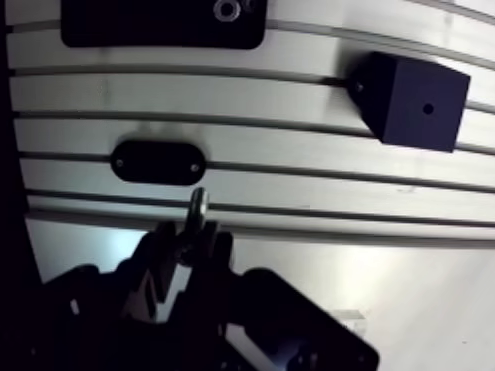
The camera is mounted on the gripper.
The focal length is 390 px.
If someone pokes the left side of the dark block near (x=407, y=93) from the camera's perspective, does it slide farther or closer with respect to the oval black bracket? Farther.
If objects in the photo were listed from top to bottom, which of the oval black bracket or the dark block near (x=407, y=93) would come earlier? The dark block.
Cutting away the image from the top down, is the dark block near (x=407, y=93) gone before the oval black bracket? Yes.
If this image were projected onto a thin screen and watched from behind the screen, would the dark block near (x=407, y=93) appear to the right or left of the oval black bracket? Left.
